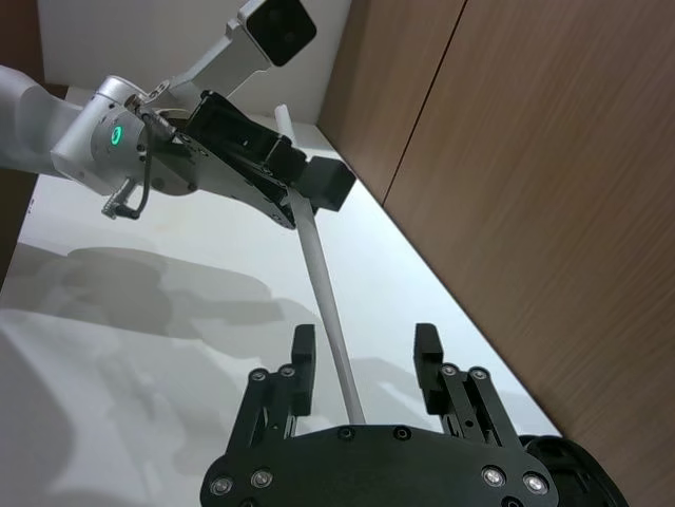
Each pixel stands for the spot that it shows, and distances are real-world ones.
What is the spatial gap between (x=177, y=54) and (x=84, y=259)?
1.759 ft

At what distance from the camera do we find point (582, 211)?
408 millimetres

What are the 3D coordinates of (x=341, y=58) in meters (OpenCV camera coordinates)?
(0.004, -0.410, 0.868)

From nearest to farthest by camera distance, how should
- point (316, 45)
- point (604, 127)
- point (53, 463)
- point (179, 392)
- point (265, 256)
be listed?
1. point (53, 463)
2. point (179, 392)
3. point (604, 127)
4. point (265, 256)
5. point (316, 45)

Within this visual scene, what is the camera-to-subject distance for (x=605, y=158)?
38.8cm

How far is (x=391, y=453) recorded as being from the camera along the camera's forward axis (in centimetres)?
11.4

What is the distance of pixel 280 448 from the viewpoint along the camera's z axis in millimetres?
116

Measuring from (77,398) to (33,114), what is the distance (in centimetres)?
22.0

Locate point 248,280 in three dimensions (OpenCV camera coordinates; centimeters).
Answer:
(-10.4, 3.1, 47.4)

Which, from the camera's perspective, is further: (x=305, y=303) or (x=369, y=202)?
(x=369, y=202)

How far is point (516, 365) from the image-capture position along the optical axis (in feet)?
1.57

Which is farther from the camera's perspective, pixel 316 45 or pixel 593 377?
pixel 316 45

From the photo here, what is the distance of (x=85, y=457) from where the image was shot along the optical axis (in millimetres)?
283

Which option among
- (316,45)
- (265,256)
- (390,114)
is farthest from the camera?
(316,45)

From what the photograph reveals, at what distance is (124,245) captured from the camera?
460 mm

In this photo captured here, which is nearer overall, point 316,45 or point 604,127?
point 604,127

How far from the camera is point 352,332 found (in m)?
0.46

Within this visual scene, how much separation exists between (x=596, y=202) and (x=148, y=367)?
438mm

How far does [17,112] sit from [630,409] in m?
0.56

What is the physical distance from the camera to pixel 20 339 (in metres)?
0.34

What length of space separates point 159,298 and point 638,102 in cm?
48.1

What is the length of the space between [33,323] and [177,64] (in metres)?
0.62

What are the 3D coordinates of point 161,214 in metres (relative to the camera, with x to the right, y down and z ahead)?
(-0.225, -0.049, 0.523)
